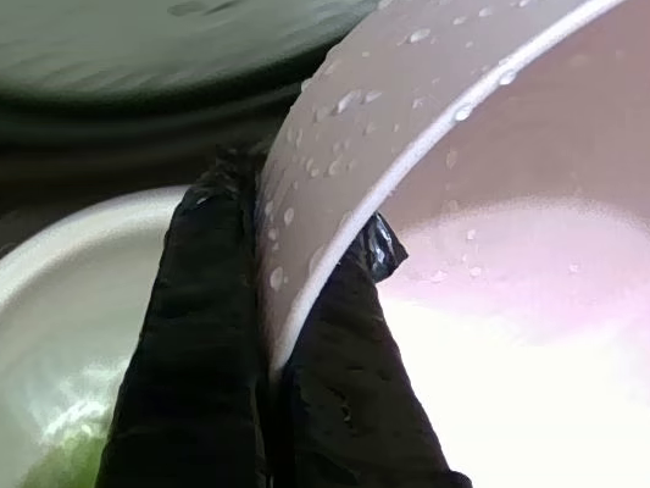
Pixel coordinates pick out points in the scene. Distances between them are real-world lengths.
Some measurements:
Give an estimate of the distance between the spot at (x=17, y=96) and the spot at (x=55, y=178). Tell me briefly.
About 5.9 cm.

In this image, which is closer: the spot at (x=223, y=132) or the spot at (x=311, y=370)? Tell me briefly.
The spot at (x=311, y=370) is nearer the lens.

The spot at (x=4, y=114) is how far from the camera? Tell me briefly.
Roughly 25.4 cm from the viewpoint.

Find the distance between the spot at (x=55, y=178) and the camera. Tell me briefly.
Somewhere near 30.2 cm.

